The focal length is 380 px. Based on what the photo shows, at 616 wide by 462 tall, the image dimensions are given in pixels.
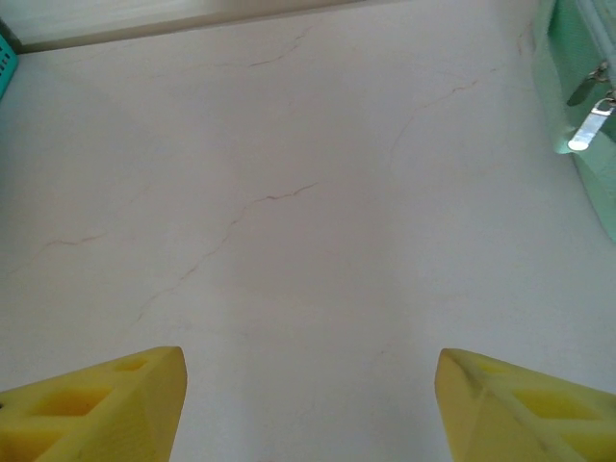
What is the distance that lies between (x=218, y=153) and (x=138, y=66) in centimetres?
20.4

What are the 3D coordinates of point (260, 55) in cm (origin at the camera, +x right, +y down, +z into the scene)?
(-5.1, -19.6, 42.0)

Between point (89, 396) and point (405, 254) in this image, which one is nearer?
point (89, 396)

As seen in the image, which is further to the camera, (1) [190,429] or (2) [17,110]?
(2) [17,110]

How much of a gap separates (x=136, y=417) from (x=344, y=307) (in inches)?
8.93

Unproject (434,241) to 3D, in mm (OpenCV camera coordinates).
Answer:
(98, 8, 288)

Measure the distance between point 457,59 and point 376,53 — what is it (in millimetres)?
77

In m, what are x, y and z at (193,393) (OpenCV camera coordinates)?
(-0.089, 0.128, 0.297)

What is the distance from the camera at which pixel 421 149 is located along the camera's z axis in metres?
0.319

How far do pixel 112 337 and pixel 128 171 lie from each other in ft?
0.581

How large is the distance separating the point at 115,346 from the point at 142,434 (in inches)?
11.77

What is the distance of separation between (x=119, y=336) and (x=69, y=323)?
2.46 inches

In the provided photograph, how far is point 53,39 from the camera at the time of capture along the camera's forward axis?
56.4 cm

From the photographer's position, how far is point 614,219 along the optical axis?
0.799 feet

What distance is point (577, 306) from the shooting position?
0.805 ft

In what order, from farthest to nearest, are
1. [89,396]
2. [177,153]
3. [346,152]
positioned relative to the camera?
[177,153] > [346,152] > [89,396]

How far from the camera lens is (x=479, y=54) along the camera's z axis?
1.108 feet

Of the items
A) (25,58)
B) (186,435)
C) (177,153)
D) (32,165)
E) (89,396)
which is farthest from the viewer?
(25,58)

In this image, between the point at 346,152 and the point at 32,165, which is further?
the point at 32,165

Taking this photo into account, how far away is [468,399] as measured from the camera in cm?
7.6

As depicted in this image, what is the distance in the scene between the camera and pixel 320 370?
0.909 ft

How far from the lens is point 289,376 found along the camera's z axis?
0.281m

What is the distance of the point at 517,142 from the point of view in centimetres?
29.7
